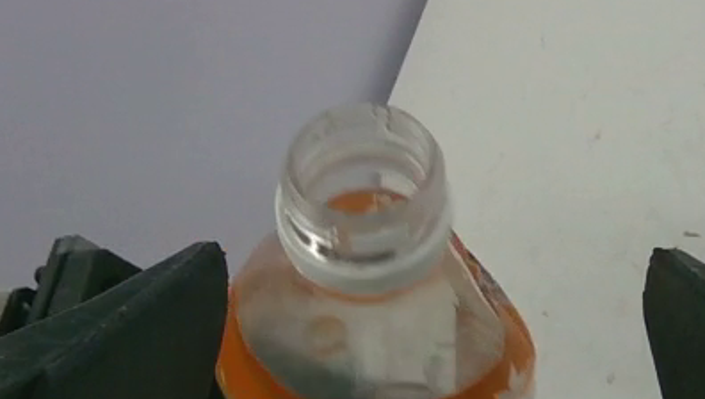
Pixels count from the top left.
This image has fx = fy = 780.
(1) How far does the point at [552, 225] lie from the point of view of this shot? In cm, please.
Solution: It's roughly 59.1 cm from the lens.
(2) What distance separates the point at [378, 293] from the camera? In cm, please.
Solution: Maybe 15.3 cm.
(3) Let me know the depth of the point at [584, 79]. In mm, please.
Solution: The point at [584, 79] sits about 625 mm away.
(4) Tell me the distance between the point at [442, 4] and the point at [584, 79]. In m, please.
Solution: Around 0.249 m, point to point.
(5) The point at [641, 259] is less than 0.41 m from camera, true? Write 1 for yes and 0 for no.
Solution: 0
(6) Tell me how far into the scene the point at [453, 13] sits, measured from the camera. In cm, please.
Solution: I'd estimate 80.3 cm.
